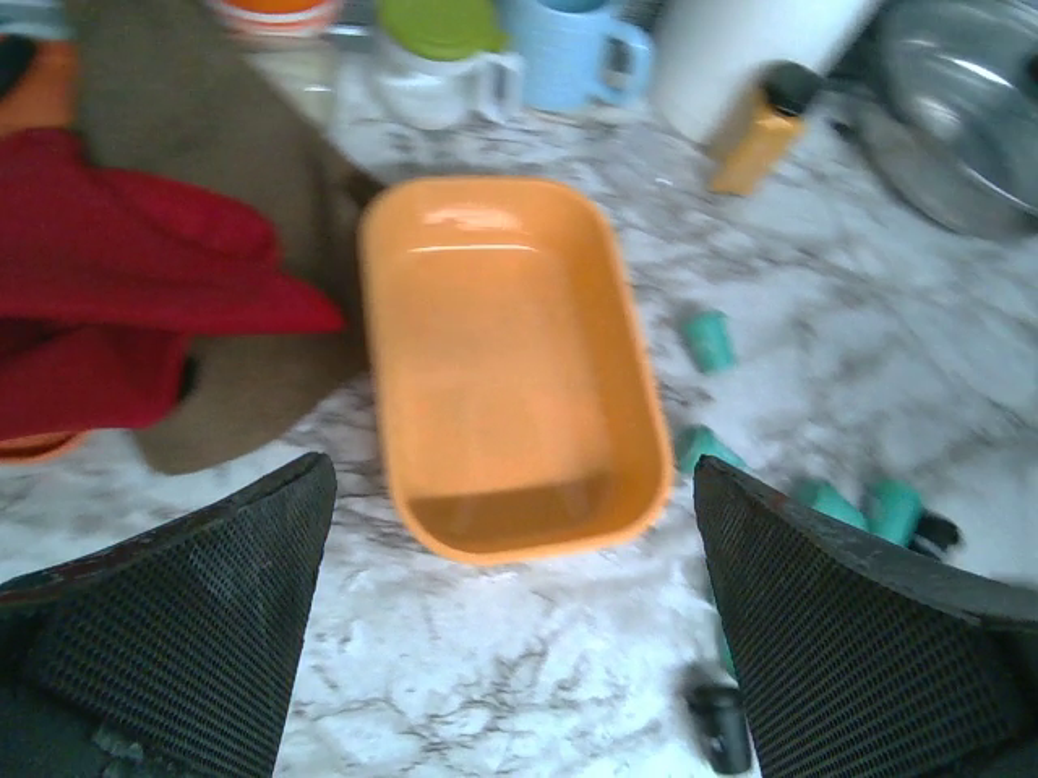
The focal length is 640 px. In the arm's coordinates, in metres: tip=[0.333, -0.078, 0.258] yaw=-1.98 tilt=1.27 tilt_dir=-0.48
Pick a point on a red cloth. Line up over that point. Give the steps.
Red cloth: at (124, 263)
Going straight down, the gripper lands at: (415, 575)
Gap right in the image ≈ -0.174 m
Gap up in the image ≈ 0.158 m
Image right, in the arm's axes = (cos(yaw), sin(yaw)) = (cos(-1.98), sin(-1.98)) = (-0.398, -0.917)
Image up, in the arm's axes = (-sin(yaw), cos(yaw)) = (0.917, -0.398)
Move = gap right · image right + gap up · image up = -0.174 · (-0.398, -0.917) + 0.158 · (0.917, -0.398) = (0.214, 0.097) m
New position = tip + move = (0.333, -0.078) + (0.214, 0.097) = (0.547, 0.019) m
Distance to move = √(0.214² + 0.097²) = 0.235 m
Lined up before the move (within 0.02 m)? 0.235 ≥ 0.02, so no
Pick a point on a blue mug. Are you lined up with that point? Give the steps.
Blue mug: at (560, 36)
Going straight down, the gripper lands at: (415, 575)
Gap right in the image ≈ 0.079 m
Gap up in the image ≈ 0.375 m
Image right, in the arm's axes = (cos(yaw), sin(yaw)) = (cos(-1.98), sin(-1.98)) = (-0.398, -0.917)
Image up, in the arm's axes = (-sin(yaw), cos(yaw)) = (0.917, -0.398)
Move = gap right · image right + gap up · image up = 0.079 · (-0.398, -0.917) + 0.375 · (0.917, -0.398) = (0.312, -0.222) m
New position = tip + move = (0.333, -0.078) + (0.312, -0.222) = (0.645, -0.300) m
Distance to move = √(0.312² + (-0.222)²) = 0.383 m
Lined up (within 0.02 m)? 0.383 ≥ 0.02, so no
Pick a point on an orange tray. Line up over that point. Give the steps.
Orange tray: at (527, 449)
Going straight down, the gripper lands at: (415, 575)
Gap right in the image ≈ 0.069 m
Gap up in the image ≈ 0.080 m
Image right, in the arm's axes = (cos(yaw), sin(yaw)) = (cos(-1.98), sin(-1.98)) = (-0.398, -0.917)
Image up, in the arm's axes = (-sin(yaw), cos(yaw)) = (0.917, -0.398)
Move = gap right · image right + gap up · image up = 0.069 · (-0.398, -0.917) + 0.080 · (0.917, -0.398) = (0.046, -0.095) m
New position = tip + move = (0.333, -0.078) + (0.046, -0.095) = (0.379, -0.173) m
Distance to move = √(0.046² + (-0.095)²) = 0.106 m
Lined up before the move (within 0.02 m)? 0.106 ≥ 0.02, so no
